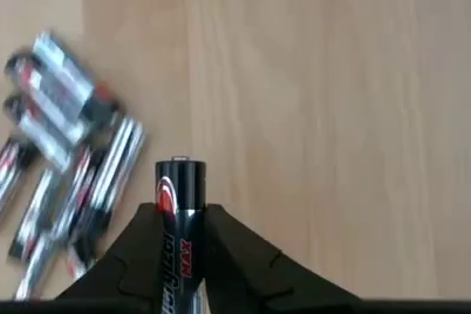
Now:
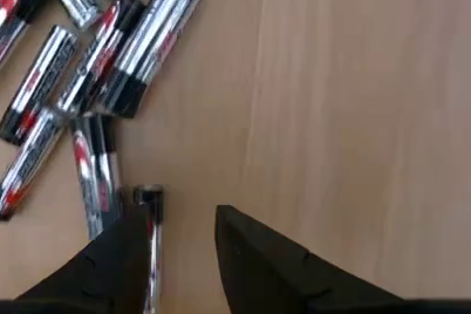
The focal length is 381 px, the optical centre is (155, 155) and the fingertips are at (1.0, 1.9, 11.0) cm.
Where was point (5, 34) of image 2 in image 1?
[8, 182]
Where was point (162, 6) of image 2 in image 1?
[117, 153]
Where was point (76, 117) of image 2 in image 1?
[66, 240]
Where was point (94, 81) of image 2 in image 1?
[75, 212]
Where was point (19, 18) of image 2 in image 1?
[17, 171]
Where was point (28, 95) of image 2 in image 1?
[29, 224]
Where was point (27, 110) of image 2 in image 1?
[30, 236]
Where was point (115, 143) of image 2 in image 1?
[95, 254]
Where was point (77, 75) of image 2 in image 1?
[63, 208]
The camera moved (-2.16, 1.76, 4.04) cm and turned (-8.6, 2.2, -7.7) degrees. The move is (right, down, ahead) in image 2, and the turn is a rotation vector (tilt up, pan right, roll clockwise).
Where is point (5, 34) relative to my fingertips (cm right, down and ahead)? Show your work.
Match in image 1: (8, 182)
Lens distortion: small
Corrected for the turn = (8, 182) rotated by (8.6, -2.2, 7.7) degrees = (-8, 103)
Parallax in y = 103 − 34 = 69 px
Pixels from centre = 103 − 155 = -52 px
Depth = (focal length × move down − pixels from centre × move ahead) ÷ parallax = (381 × 1.76 − (-52) × 4.04) ÷ 69 = (670.56 − (-210.08)) ÷ 69 = 880.64 ÷ 69 = 12.8 cm
Right of the camera = (x − centre x) × depth ÷ focal length = (5 − 155) × 12.8 ÷ 381 = -5.0 cm
Down from the camera = (y − centre y) × depth ÷ focal length = (34 − 155) × 12.8 ÷ 381 = -4.1 cm
Offset = (right, down, depth) − fingertips = (-5.0, -4.1, 12.8) − (1.0, 1.9, 11.0) = (-6.0, -6.0, 1.8) cm
Would the fingertips close on that exact spot? no
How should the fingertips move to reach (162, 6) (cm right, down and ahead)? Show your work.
Match in image 1: (117, 153)
Lens distortion: small
Corrected for the turn = (117, 153) rotated by (8.6, -2.2, 7.7) degrees = (106, 89)
Parallax in y = 89 − 6 = 83 px
Pixels from centre = 89 − 155 = -66 px
Depth = (focal length × move down − pixels from centre × move ahead) ÷ parallax = (381 × 1.76 − (-66) × 4.04) ÷ 83 = (670.56 − (-266.64)) ÷ 83 = 937.2 ÷ 83 = 11.3 cm
Right of the camera = (x − centre x) × depth ÷ focal length = (162 − 155) × 11.3 ÷ 381 = 0.2 cm
Down from the camera = (y − centre y) × depth ÷ focal length = (6 − 155) × 11.3 ÷ 381 = -4.4 cm
Offset = (right, down, depth) − fingertips = (0.2, -4.4, 11.3) − (1.0, 1.9, 11.0) = (-0.8, -6.3, 0.3) cm
Would the fingertips close on that exact spot? no
